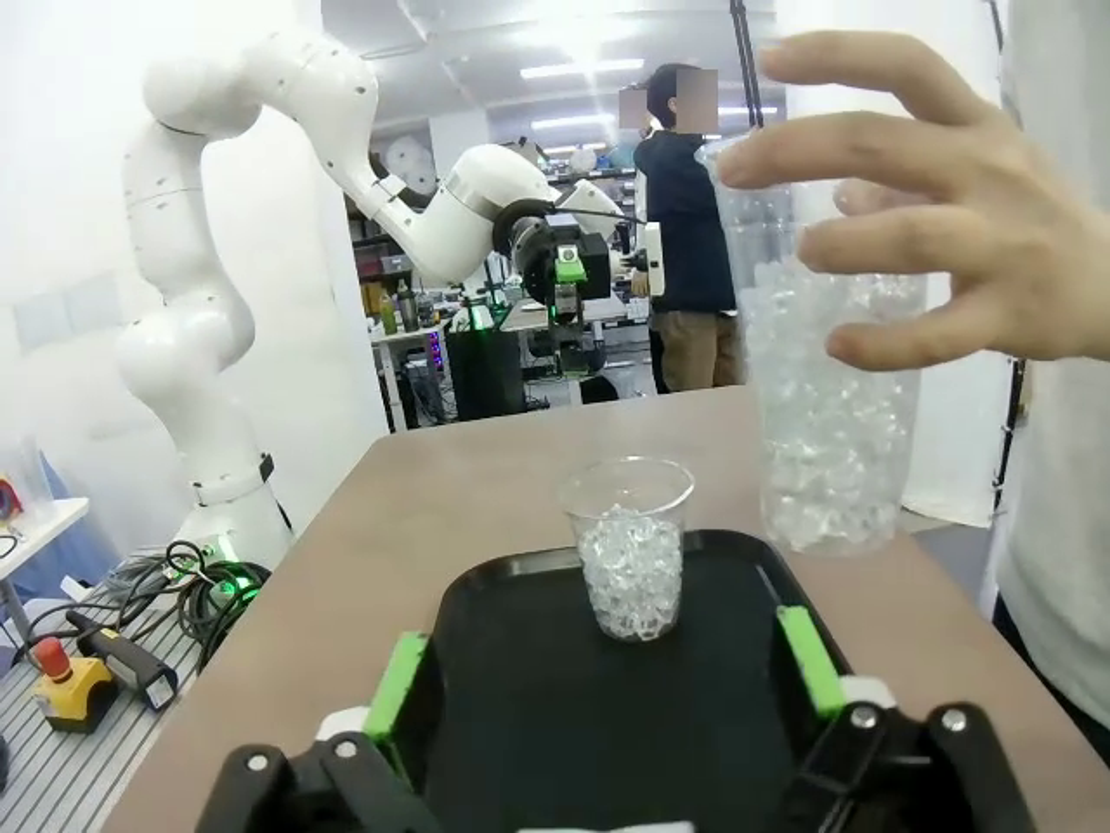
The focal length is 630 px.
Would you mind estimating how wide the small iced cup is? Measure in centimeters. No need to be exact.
The width of the small iced cup is 7 cm.
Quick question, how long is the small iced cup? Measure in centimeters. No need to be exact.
The longest measurement of the small iced cup is around 12 cm.
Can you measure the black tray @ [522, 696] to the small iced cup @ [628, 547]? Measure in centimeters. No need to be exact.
The actual distance between the black tray and the small iced cup is close to 11 cm.
